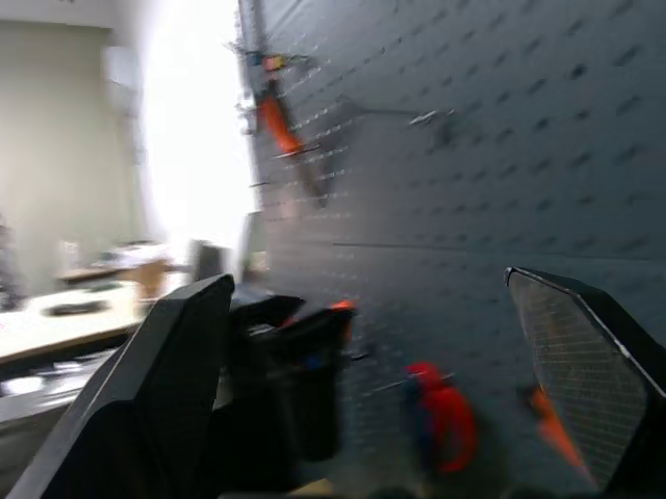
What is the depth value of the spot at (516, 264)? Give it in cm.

31.5 cm

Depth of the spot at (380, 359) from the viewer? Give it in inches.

19.8 in

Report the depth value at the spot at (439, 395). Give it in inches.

15.7 in

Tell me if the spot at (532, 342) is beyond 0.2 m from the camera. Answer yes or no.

No

